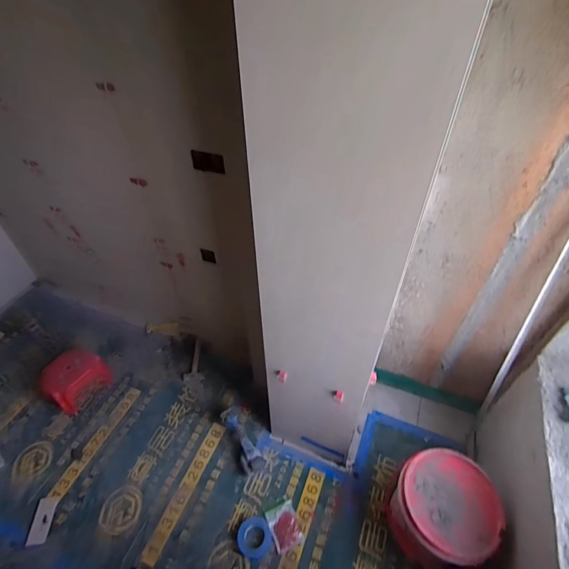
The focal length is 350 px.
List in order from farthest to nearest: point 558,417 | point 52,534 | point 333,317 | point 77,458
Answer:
point 77,458 > point 52,534 > point 558,417 > point 333,317

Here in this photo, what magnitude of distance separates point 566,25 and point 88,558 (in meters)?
2.014

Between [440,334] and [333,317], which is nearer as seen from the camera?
[333,317]

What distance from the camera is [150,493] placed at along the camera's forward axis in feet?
4.504

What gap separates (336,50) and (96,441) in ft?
5.466

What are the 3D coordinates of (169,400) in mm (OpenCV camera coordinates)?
(-539, 544, 1637)

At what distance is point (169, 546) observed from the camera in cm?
126.7

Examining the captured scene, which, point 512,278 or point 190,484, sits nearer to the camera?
point 512,278

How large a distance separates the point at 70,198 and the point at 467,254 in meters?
1.835

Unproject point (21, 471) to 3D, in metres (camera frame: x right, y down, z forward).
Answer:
(-1.047, 0.744, 1.389)

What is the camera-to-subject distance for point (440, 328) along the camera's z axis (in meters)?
1.371

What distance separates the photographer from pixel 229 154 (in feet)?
4.205

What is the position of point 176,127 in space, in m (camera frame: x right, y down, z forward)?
(-0.406, -0.590, 1.314)

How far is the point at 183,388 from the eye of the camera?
168.1 centimetres

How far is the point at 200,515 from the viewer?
4.396 feet

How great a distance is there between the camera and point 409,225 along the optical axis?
0.628 m

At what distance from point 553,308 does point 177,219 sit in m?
1.402

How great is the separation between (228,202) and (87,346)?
1140 mm

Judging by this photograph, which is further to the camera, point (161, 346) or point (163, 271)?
point (161, 346)

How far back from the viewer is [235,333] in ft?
5.345

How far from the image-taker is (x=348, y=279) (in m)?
0.796

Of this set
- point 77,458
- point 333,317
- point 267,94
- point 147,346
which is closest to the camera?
point 267,94

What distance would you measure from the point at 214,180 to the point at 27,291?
55.69 inches
